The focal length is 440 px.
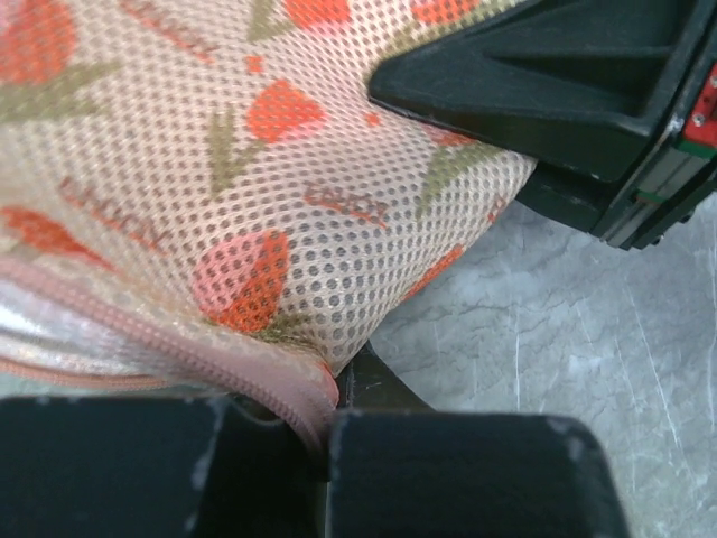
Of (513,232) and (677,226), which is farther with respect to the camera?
(677,226)

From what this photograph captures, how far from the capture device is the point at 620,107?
11.1 centimetres

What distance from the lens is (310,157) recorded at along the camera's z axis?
0.359 ft

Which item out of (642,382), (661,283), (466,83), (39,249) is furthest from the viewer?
(661,283)

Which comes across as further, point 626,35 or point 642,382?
point 642,382

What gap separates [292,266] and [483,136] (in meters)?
0.069

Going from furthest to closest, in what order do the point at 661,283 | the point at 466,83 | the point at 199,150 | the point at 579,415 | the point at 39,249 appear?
the point at 661,283 > the point at 579,415 > the point at 466,83 > the point at 199,150 > the point at 39,249

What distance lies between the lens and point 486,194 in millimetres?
122

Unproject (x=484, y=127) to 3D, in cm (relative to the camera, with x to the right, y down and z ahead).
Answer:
(3.5, -4.0, 12.0)

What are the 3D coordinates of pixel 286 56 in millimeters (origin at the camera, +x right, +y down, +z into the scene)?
(-20, -60, 122)

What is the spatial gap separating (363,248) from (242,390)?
0.132 ft

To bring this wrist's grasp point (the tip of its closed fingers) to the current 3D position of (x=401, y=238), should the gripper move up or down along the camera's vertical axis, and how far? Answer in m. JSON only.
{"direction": "up", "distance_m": 0.026}

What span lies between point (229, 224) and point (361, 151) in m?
0.042

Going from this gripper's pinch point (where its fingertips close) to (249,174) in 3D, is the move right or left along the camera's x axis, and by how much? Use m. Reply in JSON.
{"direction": "left", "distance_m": 0.019}

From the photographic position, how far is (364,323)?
10.1cm

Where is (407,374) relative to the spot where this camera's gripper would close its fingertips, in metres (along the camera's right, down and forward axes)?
(0.025, 0.021, 0.014)

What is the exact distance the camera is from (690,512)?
0.213 meters

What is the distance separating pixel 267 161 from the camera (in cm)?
10.4

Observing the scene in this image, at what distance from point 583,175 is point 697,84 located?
38 mm

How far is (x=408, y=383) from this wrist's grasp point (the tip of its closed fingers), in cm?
3.7

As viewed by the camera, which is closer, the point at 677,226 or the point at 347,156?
the point at 347,156

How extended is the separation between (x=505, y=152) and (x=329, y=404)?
0.088m

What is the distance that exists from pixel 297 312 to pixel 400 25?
0.100 m

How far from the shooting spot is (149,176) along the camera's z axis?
0.094m

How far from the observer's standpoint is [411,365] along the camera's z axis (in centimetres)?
16.5

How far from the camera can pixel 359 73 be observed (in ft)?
0.440

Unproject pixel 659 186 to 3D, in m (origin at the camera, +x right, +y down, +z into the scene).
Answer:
(0.074, -0.021, 0.106)
